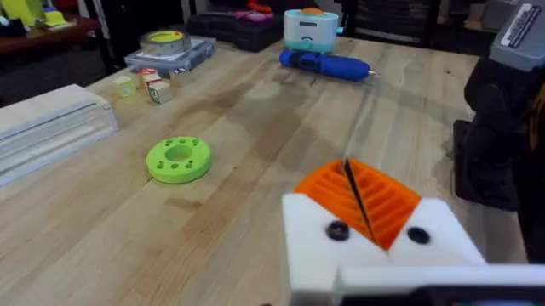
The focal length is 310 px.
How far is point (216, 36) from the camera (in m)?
0.840
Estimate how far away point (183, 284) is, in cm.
30.4
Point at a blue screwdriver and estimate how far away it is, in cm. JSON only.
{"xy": [347, 68], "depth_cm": 65.8}
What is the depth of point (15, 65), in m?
2.960
